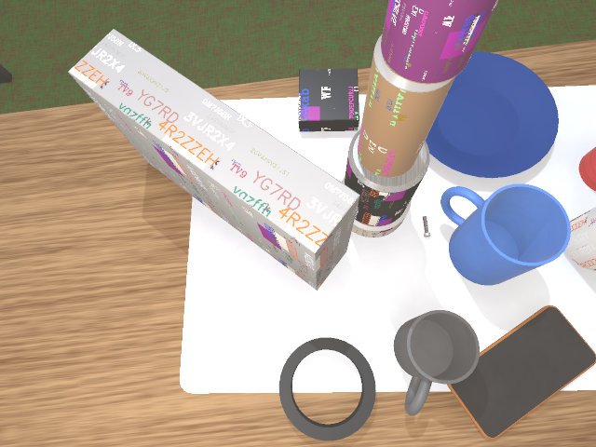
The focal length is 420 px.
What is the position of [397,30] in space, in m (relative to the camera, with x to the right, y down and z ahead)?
(0.052, -0.101, 0.221)

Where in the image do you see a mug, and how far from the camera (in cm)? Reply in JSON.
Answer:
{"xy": [510, 228], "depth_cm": 49.0}

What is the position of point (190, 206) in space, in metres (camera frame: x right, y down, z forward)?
(-0.136, -0.022, 0.534)

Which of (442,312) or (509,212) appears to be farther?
(509,212)

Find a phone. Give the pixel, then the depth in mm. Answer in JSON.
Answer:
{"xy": [522, 372], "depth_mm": 447}

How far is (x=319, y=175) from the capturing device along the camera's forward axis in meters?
0.34

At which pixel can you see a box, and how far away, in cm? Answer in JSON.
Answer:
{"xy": [329, 100], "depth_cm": 53.8}

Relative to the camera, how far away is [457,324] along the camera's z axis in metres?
0.42

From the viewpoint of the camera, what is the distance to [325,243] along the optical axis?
13.06 inches

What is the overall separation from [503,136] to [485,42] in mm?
1174

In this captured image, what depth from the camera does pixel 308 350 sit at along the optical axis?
45.0 centimetres

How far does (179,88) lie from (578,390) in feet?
1.65

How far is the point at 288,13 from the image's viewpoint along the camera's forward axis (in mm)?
1586

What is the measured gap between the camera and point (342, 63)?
1505 millimetres

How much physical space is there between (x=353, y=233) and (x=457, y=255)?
0.12 meters

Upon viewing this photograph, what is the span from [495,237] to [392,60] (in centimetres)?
33.1

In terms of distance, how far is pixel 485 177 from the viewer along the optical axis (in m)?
0.50

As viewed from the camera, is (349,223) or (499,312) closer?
(349,223)

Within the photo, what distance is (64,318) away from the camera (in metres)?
0.50
